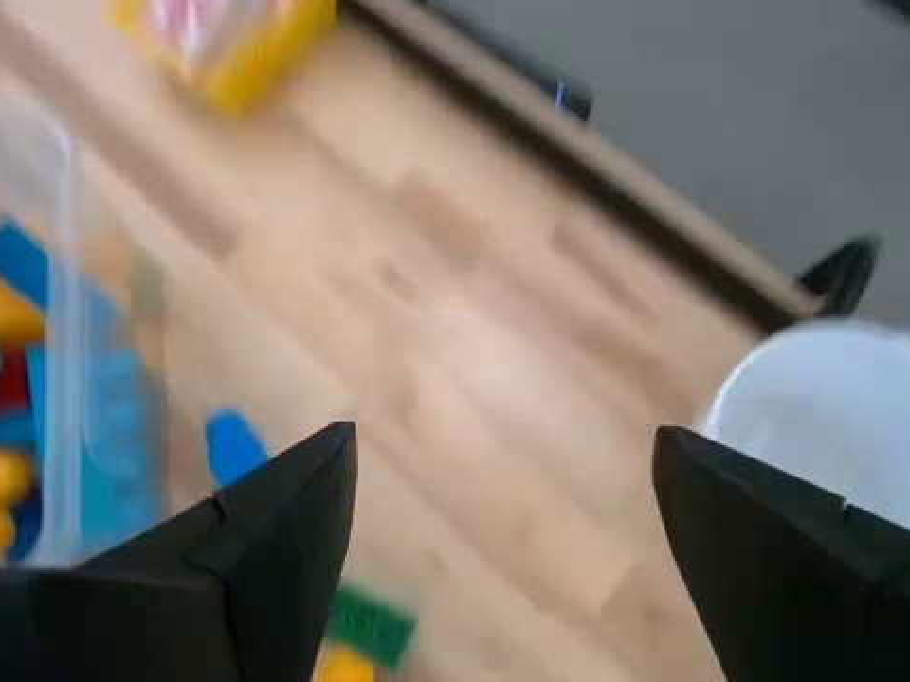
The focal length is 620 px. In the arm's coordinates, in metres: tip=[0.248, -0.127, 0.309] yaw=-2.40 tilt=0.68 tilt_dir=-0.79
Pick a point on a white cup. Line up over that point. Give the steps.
White cup: pixel (867, 446)
Going straight down, the gripper lands at: (478, 521)
Gap right in the image: about 0.214 m
Gap up in the image: about 0.037 m
Image right, in the arm's axes = (cos(yaw), sin(yaw)) = (cos(-2.40), sin(-2.40)) = (-0.737, -0.675)
Image up, in the arm's axes = (-sin(yaw), cos(yaw)) = (0.675, -0.737)
Move = gap right * image right + gap up * image up = 0.214 * (-0.737, -0.675) + 0.037 * (0.675, -0.737) = (-0.133, -0.172) m
Target = tip + move = (0.248, -0.127) + (-0.133, -0.172) = (0.115, -0.299) m
Distance to move = sqrt((-0.133)^2 + (-0.172)^2) = 0.217 m
Lined up to begin with (within 0.02 m)? 0.217 >= 0.02, so no
